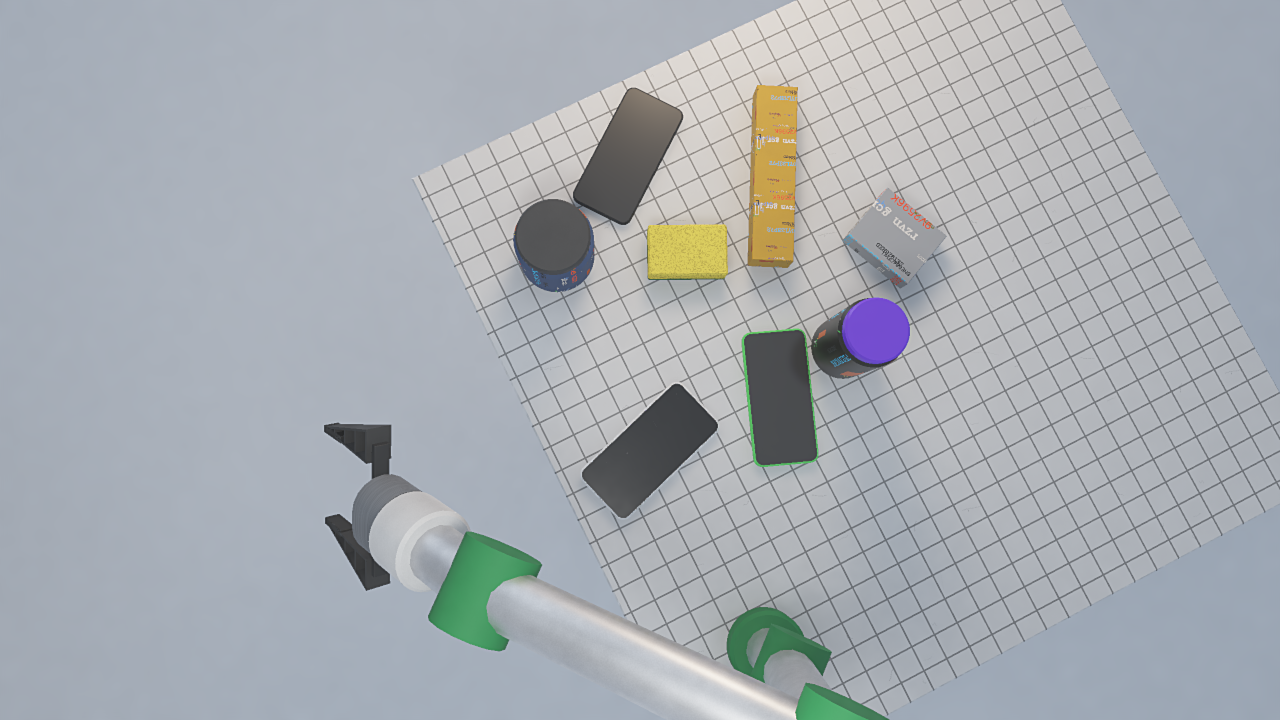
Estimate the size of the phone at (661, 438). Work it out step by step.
Real span ≈ 15.2 cm
Edge pixels: (600, 498), (700, 402)
Span in pixels = sqrt((700 - 600)^2 + (498 - 402)^2) = 139 px
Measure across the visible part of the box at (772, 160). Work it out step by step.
Real span ≈ 20.4 cm
Edge pixels: (770, 266), (775, 86)
Span in pixels = sqrt((775 - 770)^2 + (266 - 86)^2) = 180 px
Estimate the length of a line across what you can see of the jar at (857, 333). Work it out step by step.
Real span ≈ 6.5 cm
Edge pixels: (845, 308), (875, 368)
Span in pixels = sqrt((875 - 845)^2 + (368 - 308)^2) = 67 px
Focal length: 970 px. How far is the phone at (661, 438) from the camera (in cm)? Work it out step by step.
Distance = focal length * real span / span in pixels = 970 * 15.2 / 139 = 106.1 cm
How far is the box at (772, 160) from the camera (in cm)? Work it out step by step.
Distance = focal length * real span / span in pixels = 970 * 20.4 / 180 = 109.9 cm
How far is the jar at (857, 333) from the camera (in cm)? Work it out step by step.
Distance = focal length * real span / span in pixels = 970 * 6.5 / 67 = 94.1 cm
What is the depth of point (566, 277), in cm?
101.3
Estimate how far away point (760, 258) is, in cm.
106.7
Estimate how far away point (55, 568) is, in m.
1.876
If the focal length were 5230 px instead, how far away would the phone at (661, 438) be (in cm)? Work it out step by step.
Distance = focal length * real span / span in pixels = 5230 * 15.2 / 139 = 571.9 cm
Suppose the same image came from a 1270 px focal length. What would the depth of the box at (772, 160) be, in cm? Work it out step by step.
Distance = focal length * real span / span in pixels = 1270 * 20.4 / 180 = 143.9 cm
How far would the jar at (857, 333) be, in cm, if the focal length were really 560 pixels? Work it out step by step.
Distance = focal length * real span / span in pixels = 560 * 6.5 / 67 = 54.3 cm
